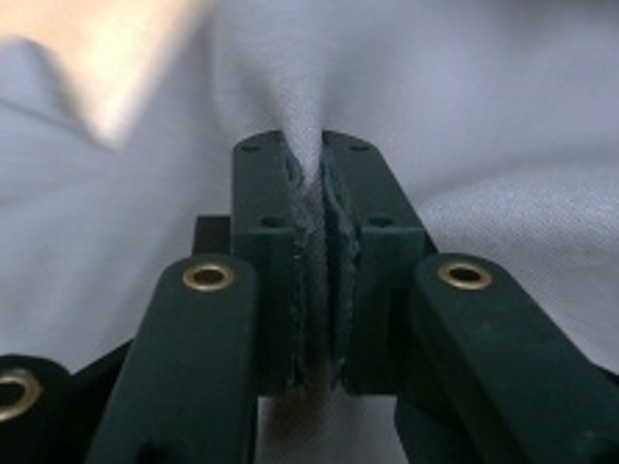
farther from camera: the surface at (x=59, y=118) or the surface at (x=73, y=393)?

surface at (x=59, y=118)

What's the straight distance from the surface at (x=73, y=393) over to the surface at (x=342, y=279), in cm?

4.4

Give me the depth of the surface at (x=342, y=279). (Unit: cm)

9.4

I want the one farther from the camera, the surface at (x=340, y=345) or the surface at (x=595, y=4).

surface at (x=595, y=4)

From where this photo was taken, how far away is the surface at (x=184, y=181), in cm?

16.5

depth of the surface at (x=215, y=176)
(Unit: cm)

16.5

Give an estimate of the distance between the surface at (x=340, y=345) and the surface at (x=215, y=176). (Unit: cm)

8.3

